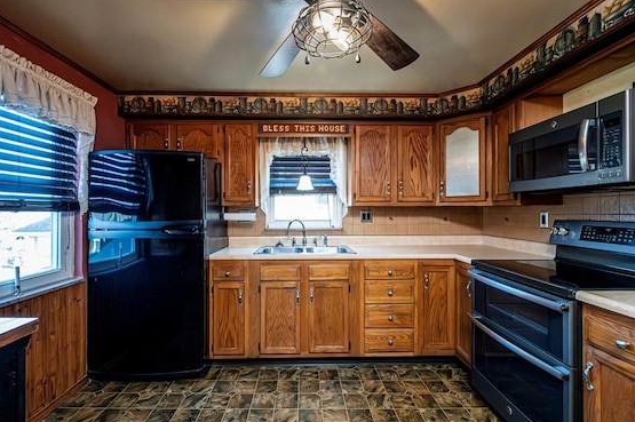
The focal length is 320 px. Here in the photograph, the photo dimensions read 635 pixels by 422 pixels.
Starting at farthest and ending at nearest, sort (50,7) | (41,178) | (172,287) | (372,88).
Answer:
(372,88) → (172,287) → (41,178) → (50,7)

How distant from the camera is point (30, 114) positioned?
5.81 feet

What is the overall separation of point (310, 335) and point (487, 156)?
204cm

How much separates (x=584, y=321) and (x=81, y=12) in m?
2.80

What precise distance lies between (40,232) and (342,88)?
2.42 meters

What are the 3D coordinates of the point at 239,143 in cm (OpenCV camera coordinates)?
(-70, -60, 283)

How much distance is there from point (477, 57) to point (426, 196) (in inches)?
45.9

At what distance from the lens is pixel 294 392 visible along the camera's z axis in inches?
85.6

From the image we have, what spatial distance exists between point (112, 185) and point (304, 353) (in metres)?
1.91

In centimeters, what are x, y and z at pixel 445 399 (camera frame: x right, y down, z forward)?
(84, 125, 213)

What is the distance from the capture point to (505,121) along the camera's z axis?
2.49 m

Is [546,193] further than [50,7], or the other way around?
[546,193]

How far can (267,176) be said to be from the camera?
2.99 meters

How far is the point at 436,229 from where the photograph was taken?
3.21 m

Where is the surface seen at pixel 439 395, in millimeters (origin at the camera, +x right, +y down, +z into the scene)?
(824, 1248, 2181)

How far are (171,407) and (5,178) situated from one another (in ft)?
5.40

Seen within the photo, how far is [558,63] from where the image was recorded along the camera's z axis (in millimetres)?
1883

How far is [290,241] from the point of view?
3078 mm

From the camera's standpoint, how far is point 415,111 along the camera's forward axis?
9.42 ft

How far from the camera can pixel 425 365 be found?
2.59 m

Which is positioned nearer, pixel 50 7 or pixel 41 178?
pixel 50 7

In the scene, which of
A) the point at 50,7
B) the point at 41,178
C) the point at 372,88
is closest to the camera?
the point at 50,7
